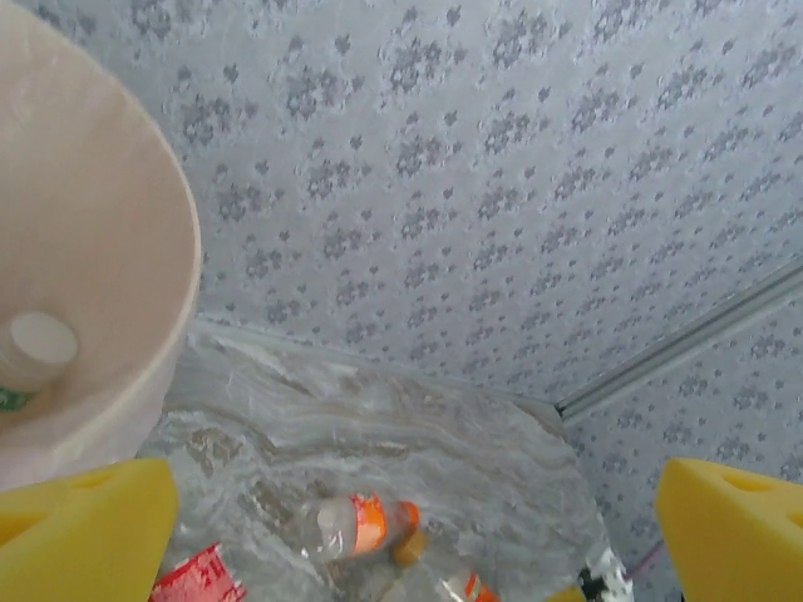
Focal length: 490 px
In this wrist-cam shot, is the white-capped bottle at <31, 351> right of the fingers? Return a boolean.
False
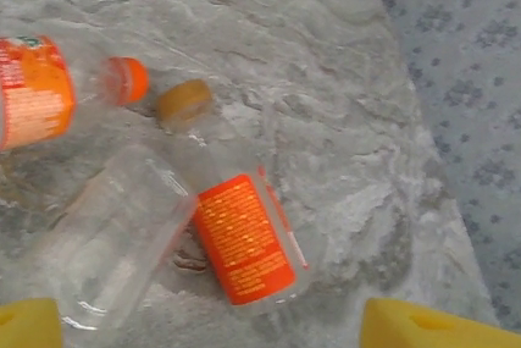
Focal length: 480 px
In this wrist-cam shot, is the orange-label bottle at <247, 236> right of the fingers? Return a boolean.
True
